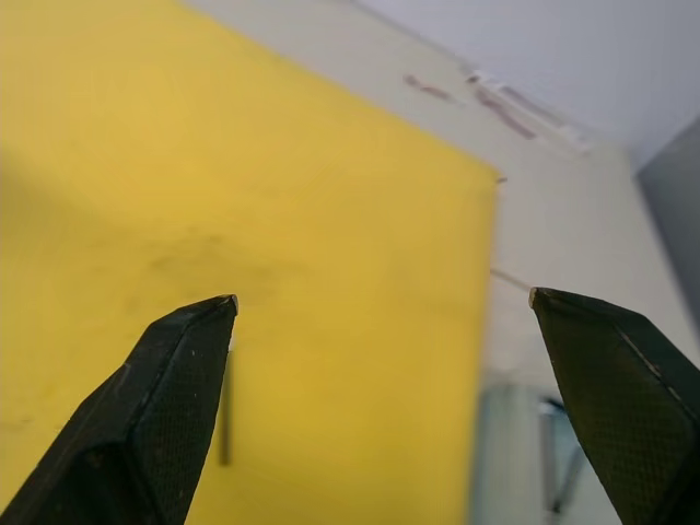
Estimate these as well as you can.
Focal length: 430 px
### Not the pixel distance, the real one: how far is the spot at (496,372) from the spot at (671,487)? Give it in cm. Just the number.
18.8

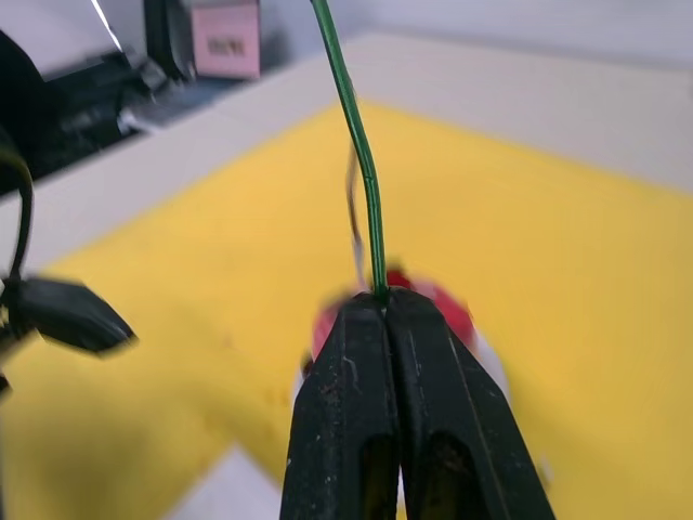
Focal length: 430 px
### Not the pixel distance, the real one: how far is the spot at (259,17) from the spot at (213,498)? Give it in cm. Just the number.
117.8

